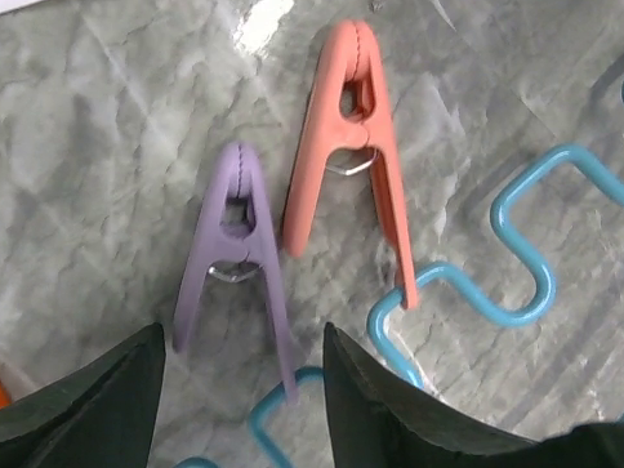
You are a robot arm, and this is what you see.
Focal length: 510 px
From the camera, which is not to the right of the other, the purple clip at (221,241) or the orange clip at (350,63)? The purple clip.
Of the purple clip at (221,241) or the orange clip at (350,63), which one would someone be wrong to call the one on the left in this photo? The orange clip.
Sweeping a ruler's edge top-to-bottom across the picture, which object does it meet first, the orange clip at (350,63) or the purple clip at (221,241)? The orange clip.
